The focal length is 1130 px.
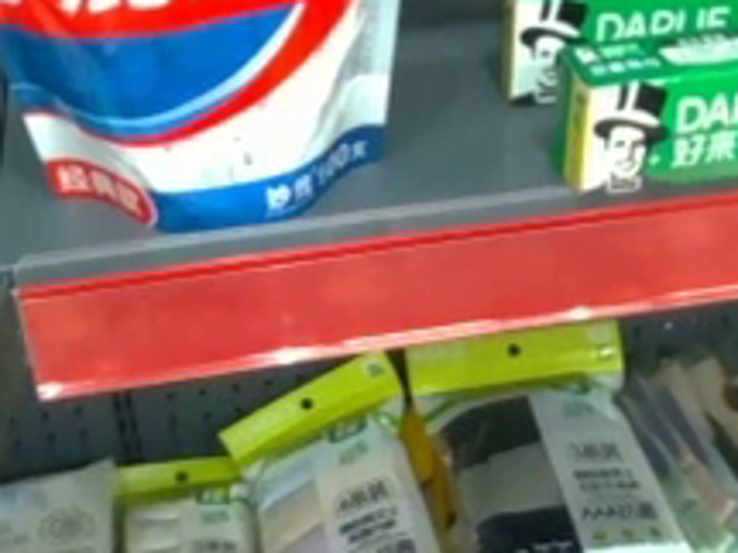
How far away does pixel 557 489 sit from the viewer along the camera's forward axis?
0.86 m

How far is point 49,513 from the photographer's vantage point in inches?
30.15

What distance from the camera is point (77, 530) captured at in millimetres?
759

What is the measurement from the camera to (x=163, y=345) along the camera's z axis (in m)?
0.42

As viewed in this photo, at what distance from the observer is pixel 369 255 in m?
0.42

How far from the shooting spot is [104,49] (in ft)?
1.16

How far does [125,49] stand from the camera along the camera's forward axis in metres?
0.35

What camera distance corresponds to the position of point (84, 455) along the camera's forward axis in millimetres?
826
